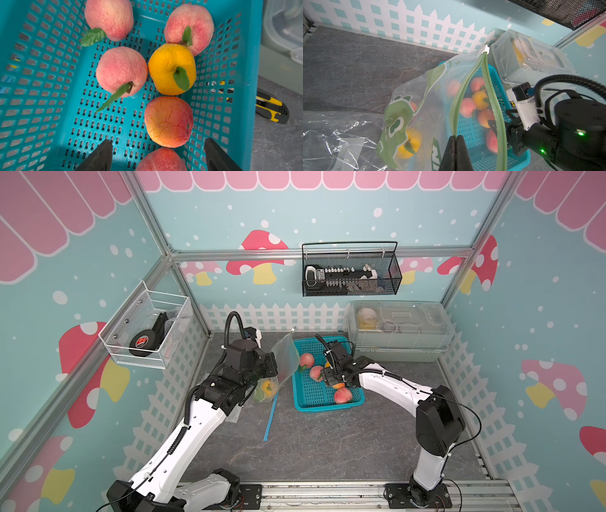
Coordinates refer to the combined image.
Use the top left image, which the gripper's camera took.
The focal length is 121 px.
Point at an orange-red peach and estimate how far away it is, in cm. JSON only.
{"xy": [168, 121], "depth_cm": 15.2}
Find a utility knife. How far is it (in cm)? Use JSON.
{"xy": [271, 107], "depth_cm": 22.7}
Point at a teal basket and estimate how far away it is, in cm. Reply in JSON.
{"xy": [34, 69], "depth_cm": 14.0}
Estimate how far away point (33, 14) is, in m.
0.130
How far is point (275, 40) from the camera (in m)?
0.139
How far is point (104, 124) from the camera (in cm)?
20.6
